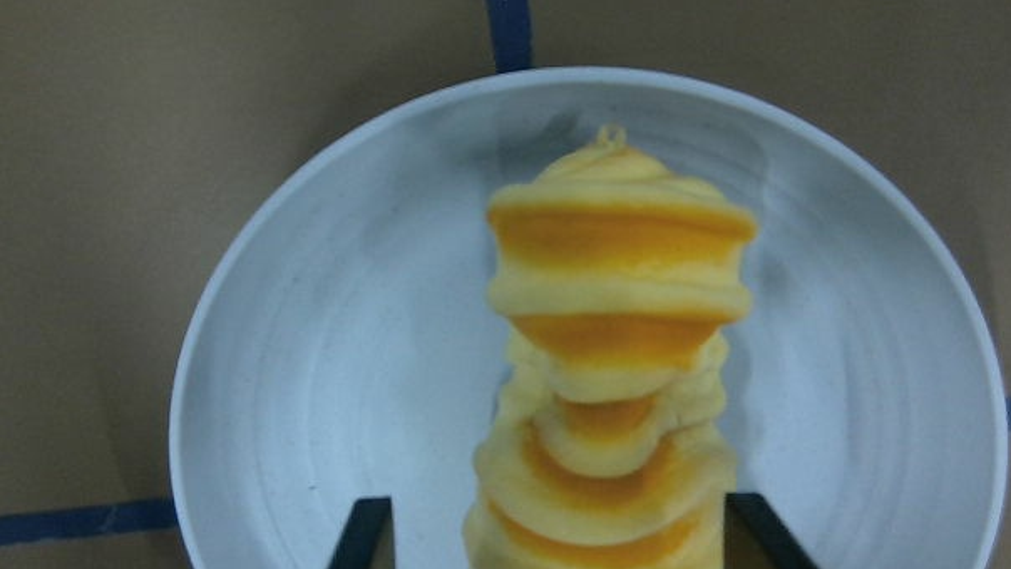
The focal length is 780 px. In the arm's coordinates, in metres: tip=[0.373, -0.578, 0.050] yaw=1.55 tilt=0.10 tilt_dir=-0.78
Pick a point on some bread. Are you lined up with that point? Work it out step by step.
Bread: pixel (623, 352)
Where the gripper would land: (556, 517)
Offset right in the image ≈ 0.013 m
Offset up in the image ≈ 0.037 m
Image right, in the arm's axes = (cos(yaw), sin(yaw)) = (cos(1.55), sin(1.55)) = (0.021, 1.000)
Image up, in the arm's axes = (-sin(yaw), cos(yaw)) = (-1.000, 0.021)
Move = offset right × image right + offset up × image up = 0.013 × (0.021, 1.000) + 0.037 × (-1.000, 0.021) = (-0.037, 0.014) m
New position = tip + move = (0.373, -0.578) + (-0.037, 0.014) = (0.336, -0.564) m
Length of the move = √((-0.037)² + 0.014²) = 0.040 m
Lined up (within 0.02 m)? 0.040 ≥ 0.02, so no
